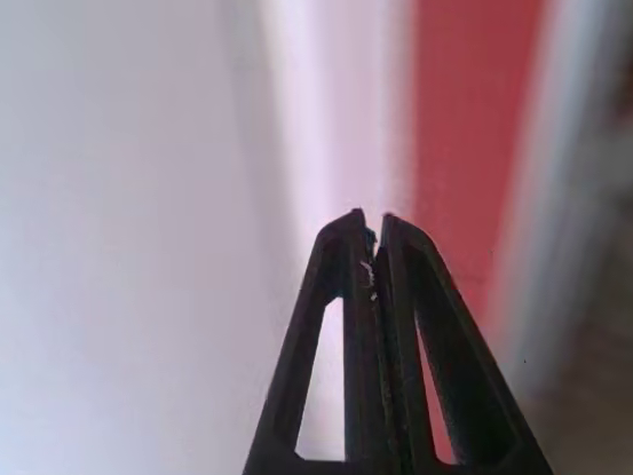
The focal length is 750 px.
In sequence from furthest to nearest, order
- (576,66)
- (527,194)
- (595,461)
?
(595,461), (527,194), (576,66)

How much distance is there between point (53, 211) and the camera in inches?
22.88

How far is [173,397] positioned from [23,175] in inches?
14.22

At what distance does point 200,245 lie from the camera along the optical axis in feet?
2.29

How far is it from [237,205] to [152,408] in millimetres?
270

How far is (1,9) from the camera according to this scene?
47.1cm

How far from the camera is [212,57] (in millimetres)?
584

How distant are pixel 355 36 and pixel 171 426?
497 millimetres

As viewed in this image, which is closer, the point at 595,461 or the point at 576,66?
the point at 576,66

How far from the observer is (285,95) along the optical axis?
626 millimetres

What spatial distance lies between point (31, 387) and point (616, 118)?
553mm

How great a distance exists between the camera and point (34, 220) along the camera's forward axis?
0.58m

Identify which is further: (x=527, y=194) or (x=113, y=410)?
(x=113, y=410)

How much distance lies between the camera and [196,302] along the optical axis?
2.456 feet

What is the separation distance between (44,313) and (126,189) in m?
0.13

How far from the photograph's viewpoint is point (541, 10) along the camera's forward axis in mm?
461

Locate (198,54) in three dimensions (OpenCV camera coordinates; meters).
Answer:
(-0.090, -0.140, 0.575)

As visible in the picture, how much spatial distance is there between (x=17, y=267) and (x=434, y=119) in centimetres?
35.6

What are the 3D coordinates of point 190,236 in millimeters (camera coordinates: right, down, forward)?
(-116, -1, 687)

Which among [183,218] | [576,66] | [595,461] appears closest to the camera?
[576,66]

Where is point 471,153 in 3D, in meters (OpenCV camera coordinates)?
(0.121, -0.066, 0.595)

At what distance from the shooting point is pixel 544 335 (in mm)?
726
